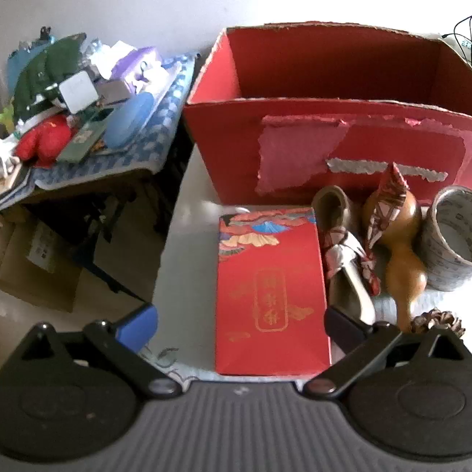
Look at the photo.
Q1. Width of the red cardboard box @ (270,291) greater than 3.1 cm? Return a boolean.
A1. true

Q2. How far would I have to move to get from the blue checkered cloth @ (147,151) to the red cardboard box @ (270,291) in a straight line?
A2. The real-world distance between the blue checkered cloth @ (147,151) and the red cardboard box @ (270,291) is approximately 30.4 cm.

